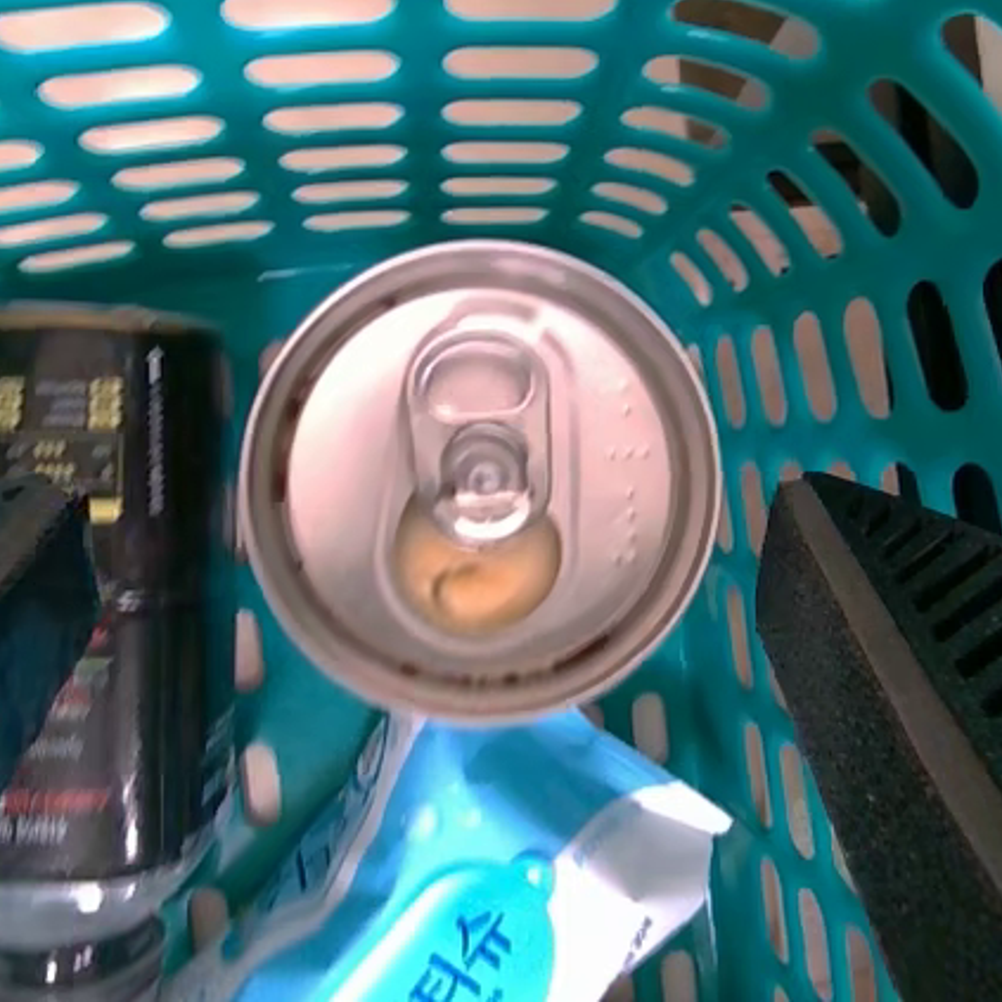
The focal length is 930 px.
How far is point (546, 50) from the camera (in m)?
0.157
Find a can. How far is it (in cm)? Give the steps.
Position in the image: (624, 472)
Endpoints: (432, 719), (527, 245)
Apparent size = √((527 − 432)² + (719 − 245)²) = 483 px
True size ≈ 5.6 cm
Distance from the camera = focal length × true size / apparent size = 930 × 5.6 / 483 = 10.8 cm
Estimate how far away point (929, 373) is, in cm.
15.6
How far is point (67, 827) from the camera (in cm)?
18.3
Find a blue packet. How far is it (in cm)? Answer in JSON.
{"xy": [444, 872], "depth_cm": 20.0}
